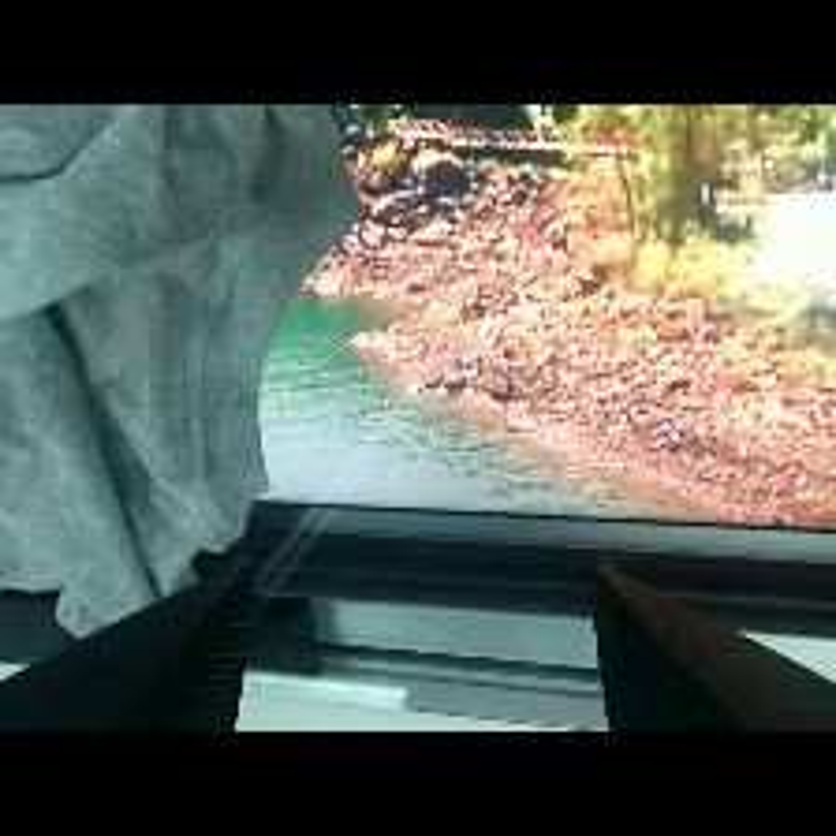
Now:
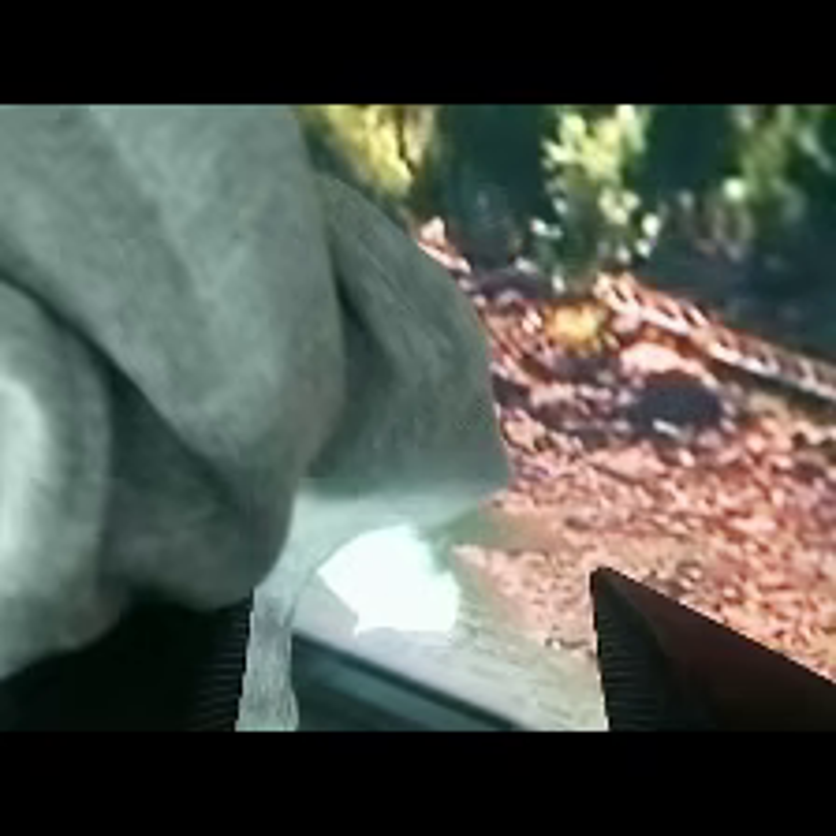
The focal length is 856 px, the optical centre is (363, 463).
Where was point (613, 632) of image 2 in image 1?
on the gripper
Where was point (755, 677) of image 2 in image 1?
on the gripper
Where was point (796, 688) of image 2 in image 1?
on the gripper
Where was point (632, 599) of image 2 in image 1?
on the gripper
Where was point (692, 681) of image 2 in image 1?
on the gripper
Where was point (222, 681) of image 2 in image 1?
on the gripper
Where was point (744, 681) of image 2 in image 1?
on the gripper
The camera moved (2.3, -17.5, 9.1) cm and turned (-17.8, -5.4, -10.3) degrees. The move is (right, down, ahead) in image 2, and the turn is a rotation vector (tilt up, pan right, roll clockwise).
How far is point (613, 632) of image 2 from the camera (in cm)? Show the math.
Match in image 1: it moves with the camera, so can't triangulate
Depth ≈ 15.9 cm
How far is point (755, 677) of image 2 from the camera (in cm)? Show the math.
Match in image 1: it moves with the camera, so can't triangulate
Depth ≈ 11.6 cm
